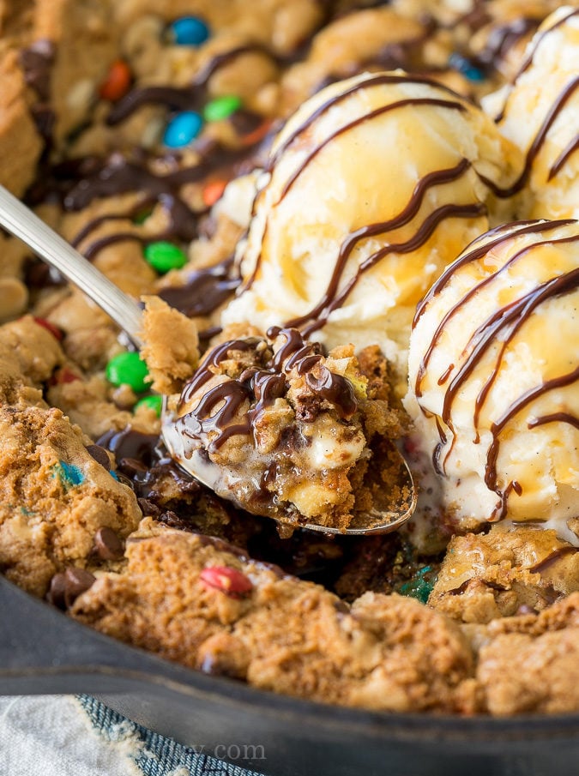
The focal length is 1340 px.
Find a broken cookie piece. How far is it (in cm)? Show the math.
Position in the image: (283, 430)
Opposite edges: (183, 388), (395, 476)
Size in pixels = √((395 − 183)² + (476 − 388)²) = 230 px
Physical size ≈ 4.6 cm
Distance from the camera = focal length × physical size ÷ size in pixels = 1340 × 4.6 ÷ 230 = 26.8 cm
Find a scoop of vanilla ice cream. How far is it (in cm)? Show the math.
Position in the image: (367, 207)
Opposite edges: (264, 328), (455, 94)
Size in pixels = √((455 − 264)² + (328 − 94)²) = 302 px
Physical size ≈ 6.5 cm
Distance from the camera = focal length × physical size ÷ size in pixels = 1340 × 6.5 ÷ 302 = 28.8 cm
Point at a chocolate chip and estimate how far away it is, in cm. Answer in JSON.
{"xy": [69, 586], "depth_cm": 24.4}
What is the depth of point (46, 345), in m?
0.31
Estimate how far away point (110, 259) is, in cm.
33.7
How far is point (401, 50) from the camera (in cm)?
38.0
